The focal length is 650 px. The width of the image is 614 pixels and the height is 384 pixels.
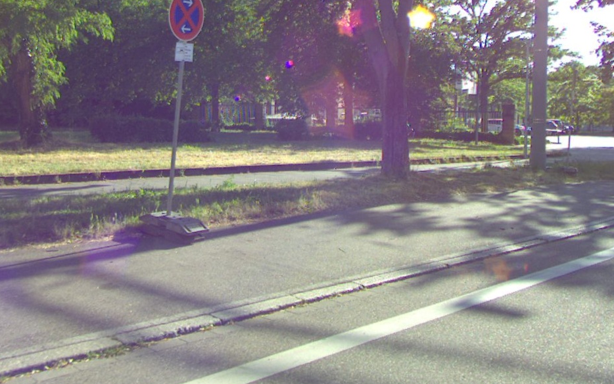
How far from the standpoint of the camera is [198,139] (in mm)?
23835

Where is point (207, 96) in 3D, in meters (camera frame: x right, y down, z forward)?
(-6.58, -6.06, 42.54)

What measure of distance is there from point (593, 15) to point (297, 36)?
48.5 ft

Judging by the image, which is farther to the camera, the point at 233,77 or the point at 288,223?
the point at 233,77

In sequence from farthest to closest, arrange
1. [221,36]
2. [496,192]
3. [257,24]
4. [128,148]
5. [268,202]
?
[257,24] → [221,36] → [128,148] → [496,192] → [268,202]

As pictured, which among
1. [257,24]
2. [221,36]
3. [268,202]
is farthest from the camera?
[257,24]

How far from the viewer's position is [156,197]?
9.36 m

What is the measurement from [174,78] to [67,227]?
29.9m

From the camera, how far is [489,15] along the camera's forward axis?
3759 centimetres

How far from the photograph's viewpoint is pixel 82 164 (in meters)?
12.8

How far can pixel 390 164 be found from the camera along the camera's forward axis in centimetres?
1525

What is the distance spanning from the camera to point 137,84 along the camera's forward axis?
3845 centimetres

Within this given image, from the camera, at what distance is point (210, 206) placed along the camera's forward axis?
9277mm

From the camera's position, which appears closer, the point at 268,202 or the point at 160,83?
the point at 268,202

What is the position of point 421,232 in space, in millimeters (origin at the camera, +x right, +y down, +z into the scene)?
(1525, 521, 9650)

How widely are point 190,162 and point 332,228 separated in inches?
251

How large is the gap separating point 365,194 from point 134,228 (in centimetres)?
534

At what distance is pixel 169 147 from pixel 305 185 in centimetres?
759

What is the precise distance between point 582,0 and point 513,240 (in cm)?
2776

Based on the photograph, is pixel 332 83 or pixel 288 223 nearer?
pixel 288 223

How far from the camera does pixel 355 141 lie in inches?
1065

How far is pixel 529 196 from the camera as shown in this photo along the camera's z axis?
1430 centimetres

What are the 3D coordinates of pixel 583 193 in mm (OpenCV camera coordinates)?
(5810, -32, 15623)
